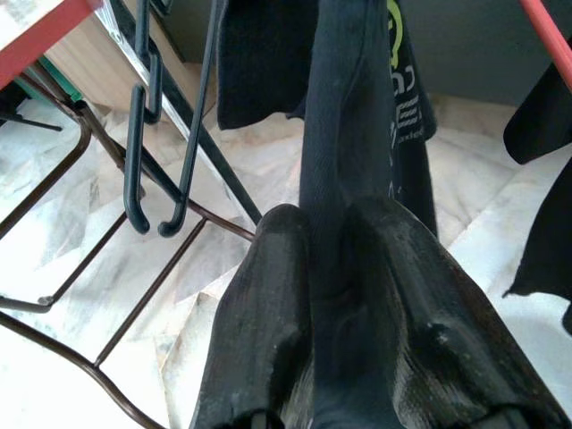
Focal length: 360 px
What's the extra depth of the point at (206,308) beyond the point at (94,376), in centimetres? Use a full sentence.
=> The extra depth of the point at (206,308) over the point at (94,376) is 14.6cm.
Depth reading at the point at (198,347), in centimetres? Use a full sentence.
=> The camera sees the point at (198,347) at a depth of 84.4cm.
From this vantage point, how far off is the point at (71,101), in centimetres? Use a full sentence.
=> The point at (71,101) is at a depth of 65.0cm.
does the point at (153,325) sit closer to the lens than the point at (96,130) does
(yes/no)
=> No.
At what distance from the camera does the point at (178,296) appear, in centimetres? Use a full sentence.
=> Seen from the camera, the point at (178,296) lies at a depth of 93.8cm.
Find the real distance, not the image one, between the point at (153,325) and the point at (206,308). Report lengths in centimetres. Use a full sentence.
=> The 3D distance between the point at (153,325) and the point at (206,308) comes to 15.2cm.
